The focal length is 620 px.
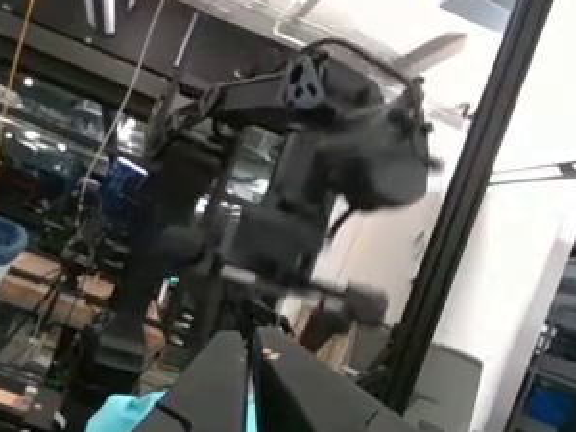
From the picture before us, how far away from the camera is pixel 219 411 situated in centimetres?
7.1

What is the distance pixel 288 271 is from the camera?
0.52 metres

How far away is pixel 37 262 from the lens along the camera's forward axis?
249.4 centimetres

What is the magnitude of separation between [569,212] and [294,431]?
16.587 feet

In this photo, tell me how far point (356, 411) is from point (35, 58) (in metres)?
5.49

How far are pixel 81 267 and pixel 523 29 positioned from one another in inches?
72.80

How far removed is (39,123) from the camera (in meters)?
4.89

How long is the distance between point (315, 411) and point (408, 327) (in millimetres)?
767

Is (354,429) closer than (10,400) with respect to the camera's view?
Yes

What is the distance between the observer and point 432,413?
3356 mm

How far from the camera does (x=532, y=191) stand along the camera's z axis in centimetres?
474.6

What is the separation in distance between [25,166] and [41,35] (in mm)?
1117

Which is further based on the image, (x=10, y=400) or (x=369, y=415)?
(x=10, y=400)

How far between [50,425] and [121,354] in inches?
4.98

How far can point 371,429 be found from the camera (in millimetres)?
69

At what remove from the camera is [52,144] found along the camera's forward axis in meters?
4.89

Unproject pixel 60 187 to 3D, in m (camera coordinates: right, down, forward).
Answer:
(-1.848, -0.235, 4.853)

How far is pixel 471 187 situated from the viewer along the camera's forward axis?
0.82 m

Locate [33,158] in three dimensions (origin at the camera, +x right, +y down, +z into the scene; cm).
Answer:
(-206.5, -47.0, 483.3)

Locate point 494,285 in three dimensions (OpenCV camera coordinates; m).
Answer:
(1.416, 0.493, 4.565)
